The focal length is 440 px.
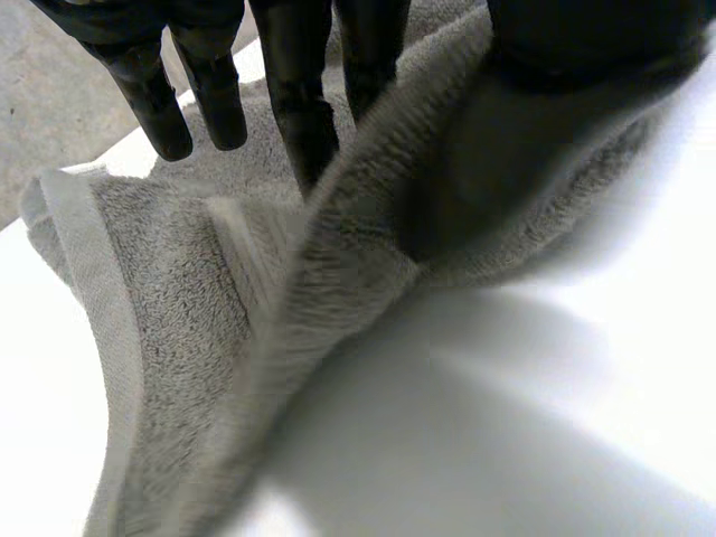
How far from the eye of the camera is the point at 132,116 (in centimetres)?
64.0

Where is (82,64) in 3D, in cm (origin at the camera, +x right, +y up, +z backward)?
(-37.4, 28.1, -58.7)

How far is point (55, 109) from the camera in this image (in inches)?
22.92

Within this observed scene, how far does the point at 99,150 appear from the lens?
0.63 meters

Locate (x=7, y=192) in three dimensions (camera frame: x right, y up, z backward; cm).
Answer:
(-46.4, 10.5, -57.4)

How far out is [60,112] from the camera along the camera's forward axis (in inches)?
23.11

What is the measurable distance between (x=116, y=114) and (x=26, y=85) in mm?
105

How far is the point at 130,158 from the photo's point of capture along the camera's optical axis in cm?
56.0

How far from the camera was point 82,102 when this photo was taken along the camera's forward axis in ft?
1.96

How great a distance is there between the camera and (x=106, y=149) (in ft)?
2.07

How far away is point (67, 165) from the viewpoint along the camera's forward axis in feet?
1.99

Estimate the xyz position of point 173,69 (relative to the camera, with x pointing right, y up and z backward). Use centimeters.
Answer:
(-27.9, 30.5, -65.7)

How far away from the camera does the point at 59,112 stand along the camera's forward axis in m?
0.59
